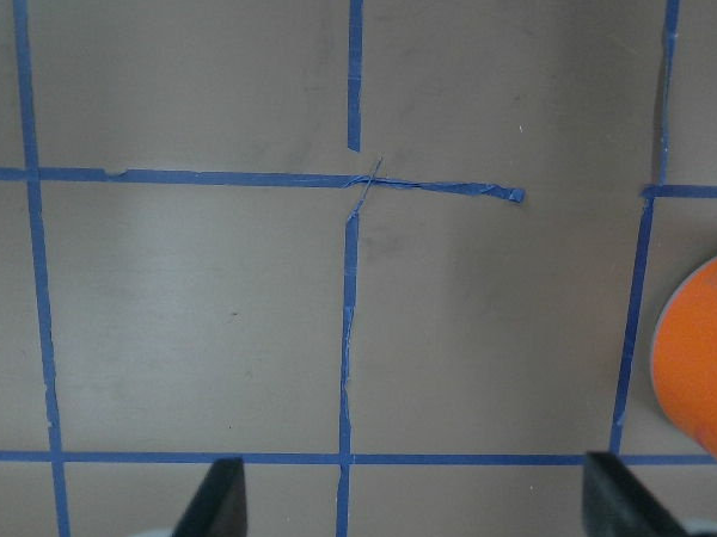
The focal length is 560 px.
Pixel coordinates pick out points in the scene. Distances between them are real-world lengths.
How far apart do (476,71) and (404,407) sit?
276mm

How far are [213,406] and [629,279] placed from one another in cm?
35.9

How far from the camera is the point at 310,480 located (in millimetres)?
479

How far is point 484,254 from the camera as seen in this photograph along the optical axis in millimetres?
443

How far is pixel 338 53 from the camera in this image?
41.1cm

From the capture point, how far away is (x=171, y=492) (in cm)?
47.9

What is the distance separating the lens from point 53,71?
41.0 cm

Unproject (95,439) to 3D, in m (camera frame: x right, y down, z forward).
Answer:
(-0.221, 0.144, 0.468)

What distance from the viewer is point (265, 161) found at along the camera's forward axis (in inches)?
16.75

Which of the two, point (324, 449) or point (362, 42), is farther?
point (324, 449)

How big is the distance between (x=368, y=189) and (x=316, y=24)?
4.97 inches

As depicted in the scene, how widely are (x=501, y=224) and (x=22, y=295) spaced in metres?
0.384

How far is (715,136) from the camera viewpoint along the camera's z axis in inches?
16.87

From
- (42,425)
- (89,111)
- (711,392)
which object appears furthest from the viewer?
(42,425)

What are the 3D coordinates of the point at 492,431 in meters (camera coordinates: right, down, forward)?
(0.115, 0.140, 0.474)

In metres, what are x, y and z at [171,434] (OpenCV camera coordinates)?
(-0.157, 0.140, 0.468)

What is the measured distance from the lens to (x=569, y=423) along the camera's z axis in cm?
47.4

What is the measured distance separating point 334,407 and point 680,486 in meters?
0.318

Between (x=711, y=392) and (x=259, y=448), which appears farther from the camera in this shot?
(x=259, y=448)

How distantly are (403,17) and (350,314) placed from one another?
0.755 feet

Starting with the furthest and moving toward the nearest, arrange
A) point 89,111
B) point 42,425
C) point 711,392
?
point 42,425 → point 89,111 → point 711,392

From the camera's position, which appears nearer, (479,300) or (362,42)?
(362,42)

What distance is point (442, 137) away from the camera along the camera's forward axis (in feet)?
1.394
